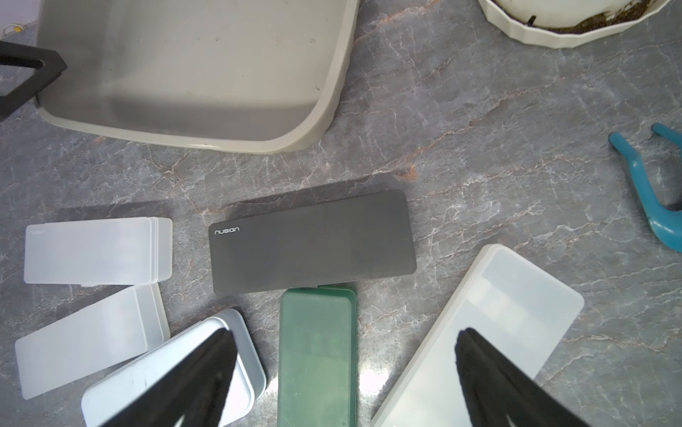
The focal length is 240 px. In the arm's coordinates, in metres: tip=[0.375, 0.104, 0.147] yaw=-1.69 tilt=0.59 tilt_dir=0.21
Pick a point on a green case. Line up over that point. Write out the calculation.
Green case: pixel (318, 315)
Spot straight below the gripper: (373, 279)
Offset right in the image ~ -0.048 m
Offset up in the image ~ -0.028 m
Image right, in the arm's axes = (cos(yaw), sin(yaw)) = (cos(-1.69), sin(-1.69)) = (-0.119, -0.993)
Image up, in the arm's axes = (-sin(yaw), cos(yaw)) = (0.993, -0.119)
Move = offset right * image right + offset up * image up = -0.048 * (-0.119, -0.993) + (-0.028) * (0.993, -0.119) = (-0.022, 0.051) m
Goal = tip + move = (0.375, 0.104) + (-0.022, 0.051) = (0.353, 0.155) m
Length of the move = sqrt((-0.022)**2 + 0.051**2) = 0.056 m
Lined up before the move (within 0.02 m)? 0.056 >= 0.02, so no
